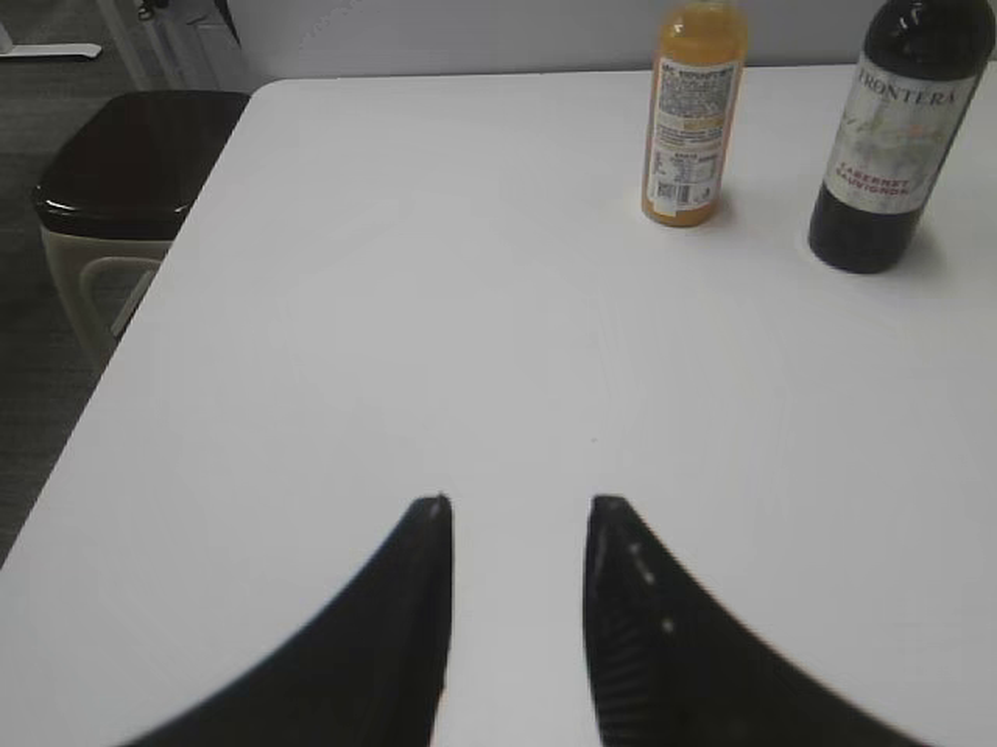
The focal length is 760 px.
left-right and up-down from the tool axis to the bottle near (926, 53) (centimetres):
right 19, then up 8
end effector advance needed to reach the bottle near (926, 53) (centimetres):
27
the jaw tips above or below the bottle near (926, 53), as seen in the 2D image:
below
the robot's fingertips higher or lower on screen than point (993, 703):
higher
